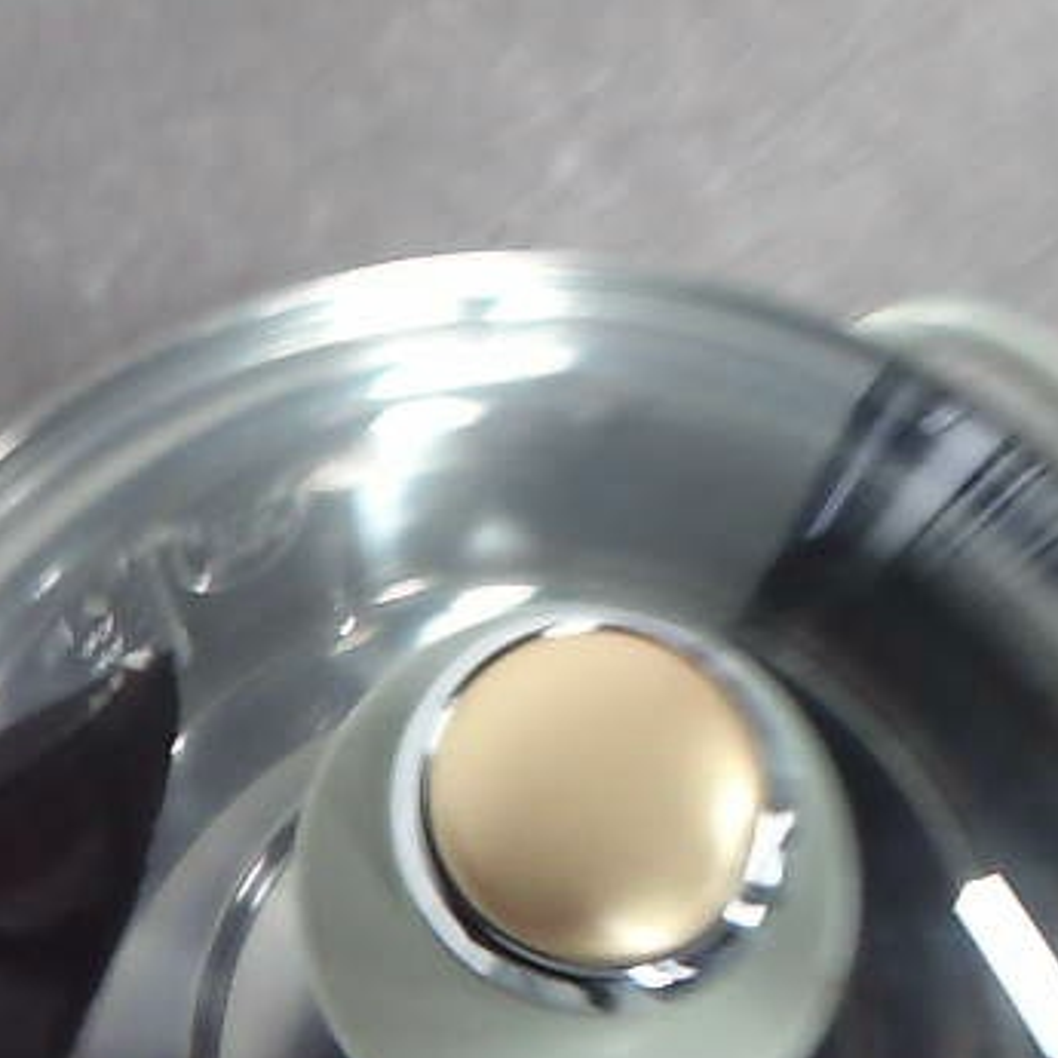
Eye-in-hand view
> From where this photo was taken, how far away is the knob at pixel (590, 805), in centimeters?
16.0 cm.
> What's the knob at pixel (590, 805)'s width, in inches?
1.5 in.
